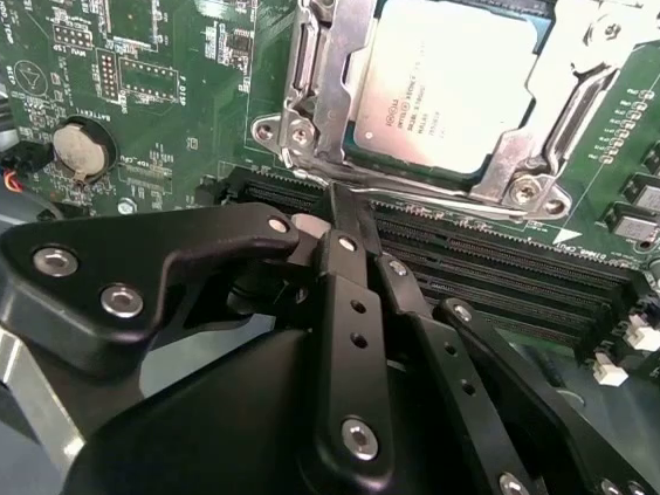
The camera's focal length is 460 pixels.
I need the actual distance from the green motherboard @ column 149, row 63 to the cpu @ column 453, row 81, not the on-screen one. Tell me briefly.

Close to 3.7 inches.

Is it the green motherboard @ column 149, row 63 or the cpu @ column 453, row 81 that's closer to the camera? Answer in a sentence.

I'd say the cpu.

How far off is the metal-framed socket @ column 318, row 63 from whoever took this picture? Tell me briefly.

5.1 inches, roughly.

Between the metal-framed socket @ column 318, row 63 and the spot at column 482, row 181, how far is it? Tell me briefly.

Approximately 2.4 inches.

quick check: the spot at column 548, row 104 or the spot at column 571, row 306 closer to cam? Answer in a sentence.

I'd say the spot at column 548, row 104.

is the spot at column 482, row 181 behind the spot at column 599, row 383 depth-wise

No.

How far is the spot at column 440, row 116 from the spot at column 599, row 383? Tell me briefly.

4.4 inches

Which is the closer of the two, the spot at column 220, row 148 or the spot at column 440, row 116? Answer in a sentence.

The spot at column 440, row 116 sits closer.

